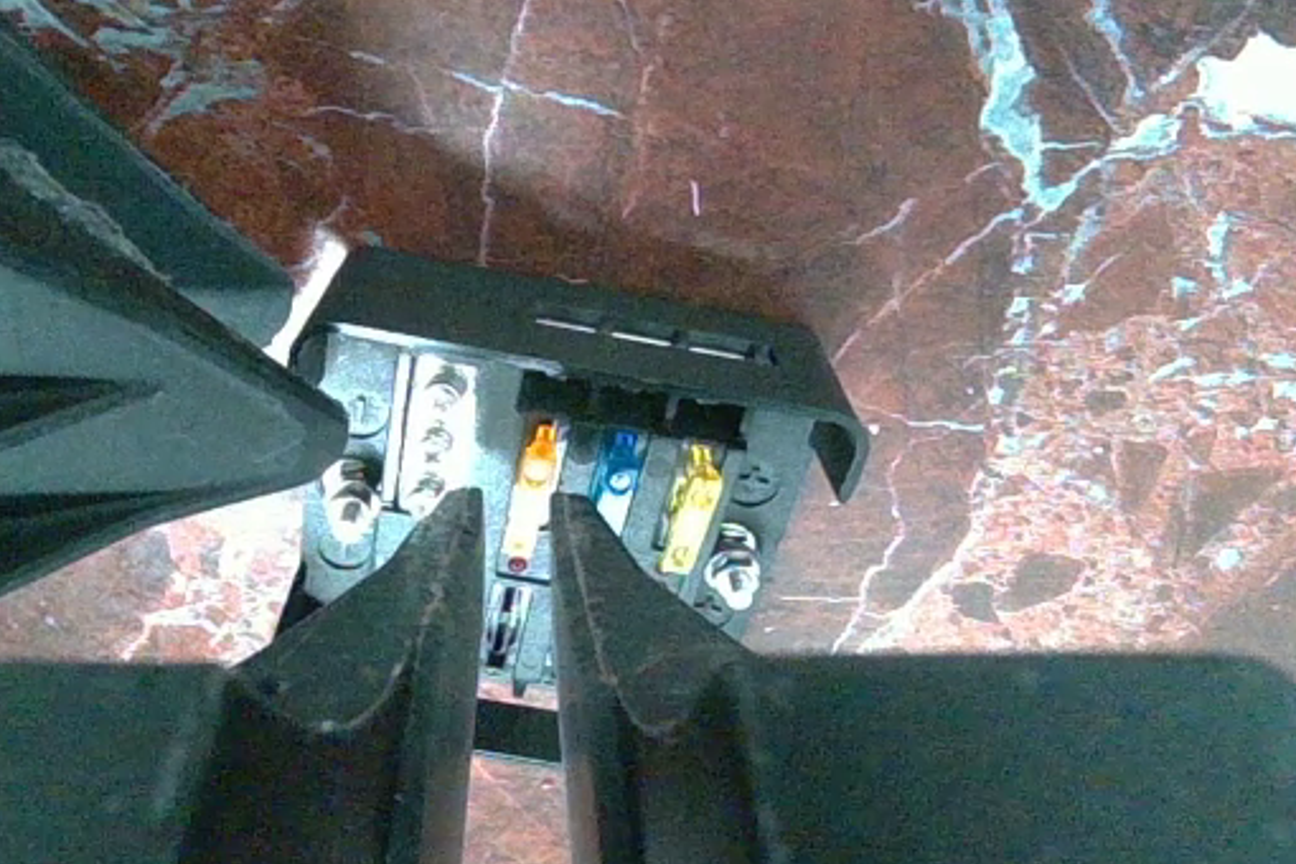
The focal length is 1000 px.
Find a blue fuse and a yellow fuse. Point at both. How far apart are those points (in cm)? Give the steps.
Blue fuse: at (621, 466), depth ≈ 15.5 cm
Yellow fuse: at (695, 499), depth ≈ 15.4 cm
Offset in the image plane ≈ 1.2 cm
Depth offset = 15.5 - 15.4 = 0.1 cm
Straight-line distance = sqrt(offset in the image plane^2 + depth offset^2) = sqrt(1.2^2 + 0.1^2) = 1.2 cm
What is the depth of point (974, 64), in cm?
15.2
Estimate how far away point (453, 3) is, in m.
0.152
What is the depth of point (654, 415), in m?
0.153
